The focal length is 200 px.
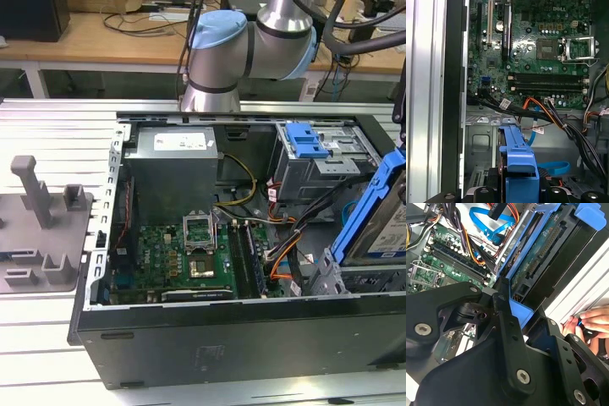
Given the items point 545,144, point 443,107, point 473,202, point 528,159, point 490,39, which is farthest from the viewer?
point 545,144

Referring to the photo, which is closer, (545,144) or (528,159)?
(528,159)

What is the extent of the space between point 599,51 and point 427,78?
0.348 meters

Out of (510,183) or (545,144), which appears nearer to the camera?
(510,183)

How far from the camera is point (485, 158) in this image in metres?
0.417

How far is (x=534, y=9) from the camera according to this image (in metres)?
0.410

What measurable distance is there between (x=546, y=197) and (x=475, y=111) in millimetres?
315

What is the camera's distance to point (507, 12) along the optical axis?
337 mm

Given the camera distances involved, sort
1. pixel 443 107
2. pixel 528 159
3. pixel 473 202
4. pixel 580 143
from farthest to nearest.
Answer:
pixel 580 143, pixel 443 107, pixel 528 159, pixel 473 202

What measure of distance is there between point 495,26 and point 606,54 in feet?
0.698

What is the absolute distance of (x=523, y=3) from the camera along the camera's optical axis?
0.409 metres

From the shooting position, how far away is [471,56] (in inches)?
15.75

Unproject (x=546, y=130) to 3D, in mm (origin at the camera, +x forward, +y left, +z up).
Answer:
(432, -82, -62)

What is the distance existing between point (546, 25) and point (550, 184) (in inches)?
13.89

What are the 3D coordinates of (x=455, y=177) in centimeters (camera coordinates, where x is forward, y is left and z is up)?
(24.7, 6.4, -9.3)

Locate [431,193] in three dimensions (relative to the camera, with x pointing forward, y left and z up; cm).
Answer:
(41.9, 15.8, -19.3)

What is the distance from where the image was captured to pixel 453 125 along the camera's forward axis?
0.808 feet

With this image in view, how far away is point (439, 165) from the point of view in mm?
421

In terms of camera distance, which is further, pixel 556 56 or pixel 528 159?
pixel 556 56

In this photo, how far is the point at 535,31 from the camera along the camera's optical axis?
0.410m

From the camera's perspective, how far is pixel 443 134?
24.5 cm

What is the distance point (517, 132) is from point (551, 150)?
257 millimetres

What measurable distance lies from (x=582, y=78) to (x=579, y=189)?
21.0 cm
